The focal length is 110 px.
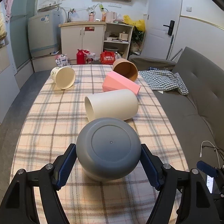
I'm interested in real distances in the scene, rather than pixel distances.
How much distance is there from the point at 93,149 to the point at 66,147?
125 mm

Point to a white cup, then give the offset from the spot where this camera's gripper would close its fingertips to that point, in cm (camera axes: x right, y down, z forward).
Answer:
(111, 105), offset (0.5, -5.5, 6.5)

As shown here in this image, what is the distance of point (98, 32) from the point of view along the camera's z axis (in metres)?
1.362

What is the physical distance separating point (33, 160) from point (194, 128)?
816 millimetres

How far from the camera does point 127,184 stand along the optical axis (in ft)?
0.502

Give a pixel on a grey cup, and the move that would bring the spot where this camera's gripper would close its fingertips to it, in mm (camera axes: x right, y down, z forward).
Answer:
(109, 147), offset (3, -9, -35)

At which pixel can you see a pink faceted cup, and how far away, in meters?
(120,83), 0.273 meters

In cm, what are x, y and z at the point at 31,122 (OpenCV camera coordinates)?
(-20.2, 2.3, 20.8)

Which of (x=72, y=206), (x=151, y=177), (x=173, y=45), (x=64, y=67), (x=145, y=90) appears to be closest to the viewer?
(x=151, y=177)

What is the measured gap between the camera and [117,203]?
0.414 feet

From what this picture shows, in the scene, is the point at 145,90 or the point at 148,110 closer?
the point at 148,110

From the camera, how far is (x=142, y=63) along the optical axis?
37.22 inches

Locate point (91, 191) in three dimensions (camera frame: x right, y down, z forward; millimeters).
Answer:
(-32, 131, 136)

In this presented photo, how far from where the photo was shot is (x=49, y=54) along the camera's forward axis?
1.347m

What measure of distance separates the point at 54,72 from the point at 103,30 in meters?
1.607

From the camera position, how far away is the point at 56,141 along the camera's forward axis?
0.190 metres

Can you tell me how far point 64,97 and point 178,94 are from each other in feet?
2.961

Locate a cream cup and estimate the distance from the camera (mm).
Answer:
(63, 77), 293 mm

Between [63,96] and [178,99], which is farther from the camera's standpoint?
[178,99]

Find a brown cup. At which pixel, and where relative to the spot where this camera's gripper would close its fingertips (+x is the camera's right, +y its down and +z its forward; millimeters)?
(125, 68), offset (57, -204, 245)

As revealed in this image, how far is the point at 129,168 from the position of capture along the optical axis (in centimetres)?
8.7

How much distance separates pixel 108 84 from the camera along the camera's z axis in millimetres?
279
